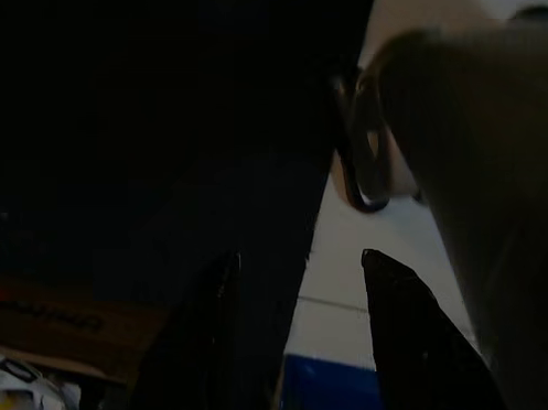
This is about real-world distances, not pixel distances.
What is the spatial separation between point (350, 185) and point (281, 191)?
8.2 centimetres

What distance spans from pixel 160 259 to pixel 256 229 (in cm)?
12.5

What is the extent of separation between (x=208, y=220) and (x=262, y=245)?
0.241 feet

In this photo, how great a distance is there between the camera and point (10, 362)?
0.43 m

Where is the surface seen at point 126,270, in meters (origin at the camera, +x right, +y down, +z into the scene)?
(-0.183, 0.081, 0.560)

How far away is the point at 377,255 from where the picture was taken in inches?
4.07

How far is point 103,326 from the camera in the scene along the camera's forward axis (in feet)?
1.63

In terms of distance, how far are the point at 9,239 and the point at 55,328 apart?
5.84 inches

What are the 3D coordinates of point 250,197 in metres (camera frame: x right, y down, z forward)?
(-0.028, -0.008, 0.551)

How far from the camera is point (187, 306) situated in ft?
0.28

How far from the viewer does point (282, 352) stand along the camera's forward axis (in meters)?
0.61

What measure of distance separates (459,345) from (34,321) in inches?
19.88

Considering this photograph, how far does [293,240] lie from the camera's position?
0.57 m

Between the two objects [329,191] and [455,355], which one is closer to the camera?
[455,355]

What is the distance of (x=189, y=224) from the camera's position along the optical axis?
0.56 metres

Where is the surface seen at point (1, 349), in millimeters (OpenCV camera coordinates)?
(-260, 139, 430)

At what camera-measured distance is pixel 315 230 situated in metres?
0.56

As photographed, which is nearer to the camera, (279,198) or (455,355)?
(455,355)

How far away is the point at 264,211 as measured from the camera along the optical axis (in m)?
0.56
